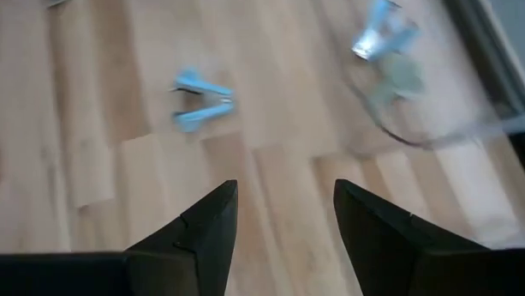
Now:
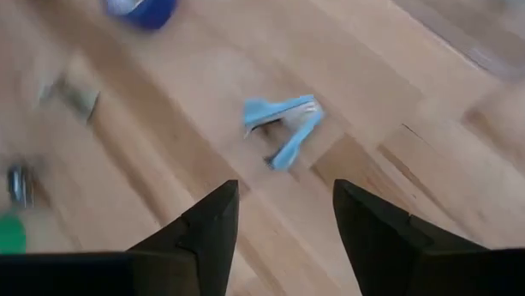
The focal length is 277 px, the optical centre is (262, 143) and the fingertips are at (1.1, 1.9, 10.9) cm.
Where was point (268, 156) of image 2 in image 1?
[177, 112]
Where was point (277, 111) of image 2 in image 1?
[202, 87]
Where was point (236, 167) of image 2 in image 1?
[150, 110]
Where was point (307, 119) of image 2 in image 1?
[219, 105]
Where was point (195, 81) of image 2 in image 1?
[161, 34]
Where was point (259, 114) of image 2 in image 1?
[190, 82]
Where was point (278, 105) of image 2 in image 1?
[206, 84]
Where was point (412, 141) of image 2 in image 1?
[276, 158]
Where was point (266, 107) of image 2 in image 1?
[197, 81]
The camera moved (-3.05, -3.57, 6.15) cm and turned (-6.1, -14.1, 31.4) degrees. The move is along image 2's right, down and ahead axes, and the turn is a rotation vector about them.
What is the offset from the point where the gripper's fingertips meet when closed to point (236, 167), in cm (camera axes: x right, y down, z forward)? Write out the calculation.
Same point in image 1: (150, 110)
Lens distortion: small
With the camera's turn undone = (150, 110) rotated by (6.1, 14.1, -31.4) degrees = (212, 126)
Disparity in y = 126 − 167 = -41 px
Pixels from centre = 126 − 143 = -17 px
Depth = (focal length × move down − pixels from centre × move ahead) ÷ disparity = (277 × (-3.57) − (-17) × 6.15) ÷ (-41) = (-988.89 − (-104.55)) ÷ (-41) = -884.34 ÷ (-41) = 21.6 cm
Right of the camera = (x − centre x) × depth ÷ focal length = (236 − 262) × 21.6 ÷ 277 = -2.0 cm
Down from the camera = (y − centre y) × depth ÷ focal length = (167 − 143) × 21.6 ÷ 277 = 1.9 cm
From the fingertips = (right, down, depth) − fingertips = (-2.0, 1.9, 21.6) − (1.1, 1.9, 10.9) = (-3.1, 0.0, 10.7) cm
Is that point where the fingertips would close? no
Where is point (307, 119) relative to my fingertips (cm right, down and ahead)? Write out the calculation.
Same point in image 1: (219, 105)
Lens distortion: small
With the camera's turn undone = (219, 105) rotated by (6.1, 14.1, -31.4) degrees = (263, 87)
Disparity in x = 263 − 307 = -44 px
Pixels from centre = 263 − 262 = 1 px
Depth = (focal length × move right − pixels from centre × move ahead) ÷ disparity = (277 × (-3.05) − 1 × 6.15) ÷ (-44) = (-844.85 − 6.15) ÷ (-44) = -851 ÷ (-44) = 19.3 cm
Right of the camera = (x − centre x) × depth ÷ focal length = (307 − 262) × 19.3 ÷ 277 = 3.1 cm
Down from the camera = (y − centre y) × depth ÷ focal length = (119 − 143) × 19.3 ÷ 277 = -1.7 cm
From the fingertips = (right, down, depth) − fingertips = (3.1, -1.7, 19.3) − (1.1, 1.9, 10.9) = (2.0, -3.6, 8.4) cm
Is that point where the fingertips would close? no
